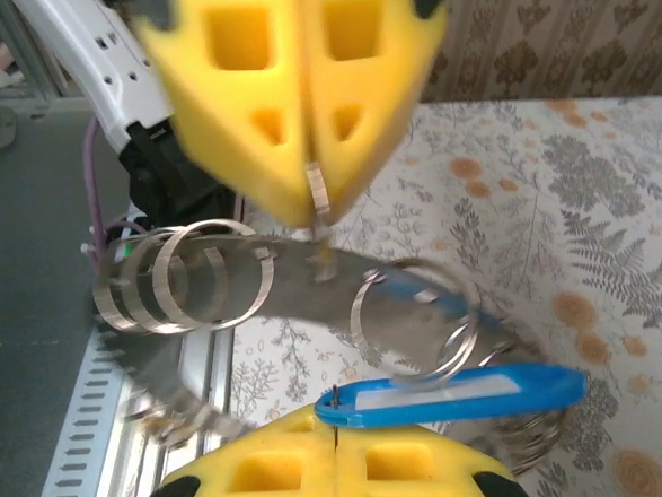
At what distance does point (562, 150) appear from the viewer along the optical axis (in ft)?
1.88

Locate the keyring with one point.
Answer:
(409,324)

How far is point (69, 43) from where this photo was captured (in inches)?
12.74

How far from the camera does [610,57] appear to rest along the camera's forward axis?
2.249ft

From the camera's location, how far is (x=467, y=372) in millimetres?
79

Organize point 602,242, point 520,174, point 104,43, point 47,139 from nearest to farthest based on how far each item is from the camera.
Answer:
point 104,43
point 602,242
point 520,174
point 47,139

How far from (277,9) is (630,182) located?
59.8 cm

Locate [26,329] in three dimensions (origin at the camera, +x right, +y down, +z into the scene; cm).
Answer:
(-28.1, 7.4, 40.0)

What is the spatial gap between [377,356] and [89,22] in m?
0.35

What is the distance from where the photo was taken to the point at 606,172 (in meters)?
0.55

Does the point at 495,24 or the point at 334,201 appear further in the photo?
the point at 495,24

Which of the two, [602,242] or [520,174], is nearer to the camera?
[602,242]

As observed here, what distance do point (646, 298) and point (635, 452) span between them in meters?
0.16

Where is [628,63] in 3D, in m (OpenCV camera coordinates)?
(0.471, -0.292, 0.696)

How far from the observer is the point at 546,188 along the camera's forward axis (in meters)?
0.53

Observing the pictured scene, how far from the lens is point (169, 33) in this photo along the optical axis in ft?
0.23

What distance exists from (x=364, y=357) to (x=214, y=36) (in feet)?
1.12

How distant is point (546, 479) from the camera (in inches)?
12.66
